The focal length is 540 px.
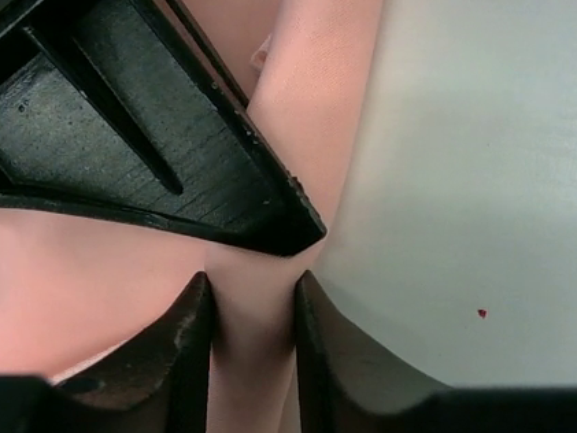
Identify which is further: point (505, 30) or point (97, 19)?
point (505, 30)

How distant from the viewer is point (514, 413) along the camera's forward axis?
3.4cm

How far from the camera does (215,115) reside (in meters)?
0.120

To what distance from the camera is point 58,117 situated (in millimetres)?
117

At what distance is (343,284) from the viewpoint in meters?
0.151

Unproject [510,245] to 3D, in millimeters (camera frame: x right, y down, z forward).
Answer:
(52, 7, 130)

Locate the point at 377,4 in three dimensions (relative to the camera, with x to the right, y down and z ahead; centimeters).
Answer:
(2.4, -5.6, 14.4)

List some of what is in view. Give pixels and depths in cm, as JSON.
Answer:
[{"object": "napkin", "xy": [321, 50], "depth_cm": 14.0}]

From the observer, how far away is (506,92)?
132mm

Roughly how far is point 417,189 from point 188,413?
0.272 ft

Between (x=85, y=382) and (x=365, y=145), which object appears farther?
(x=365, y=145)

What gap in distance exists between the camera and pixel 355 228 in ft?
0.490

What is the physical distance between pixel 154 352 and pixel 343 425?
0.133 ft

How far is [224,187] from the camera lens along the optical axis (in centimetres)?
12.6

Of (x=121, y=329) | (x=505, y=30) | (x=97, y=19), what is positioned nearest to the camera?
(x=97, y=19)

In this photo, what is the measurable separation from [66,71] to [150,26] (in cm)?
2.0

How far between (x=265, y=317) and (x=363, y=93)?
66mm

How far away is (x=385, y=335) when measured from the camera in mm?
144
